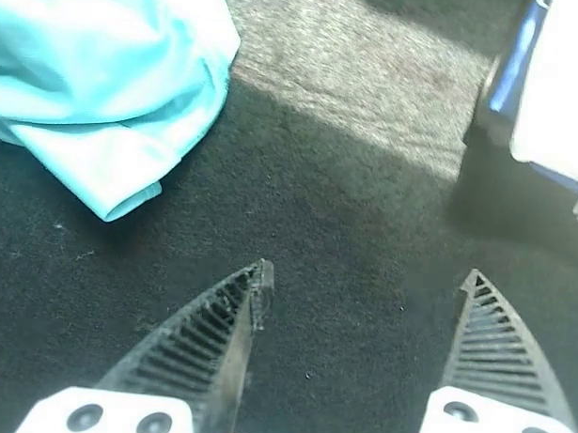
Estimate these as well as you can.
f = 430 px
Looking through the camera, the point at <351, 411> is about 10 inches away.
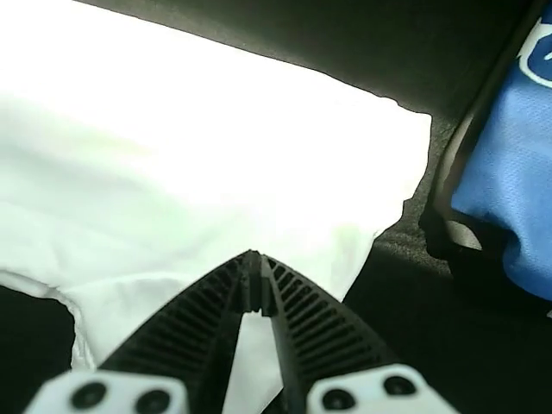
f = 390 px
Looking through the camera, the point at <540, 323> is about 9 inches away.
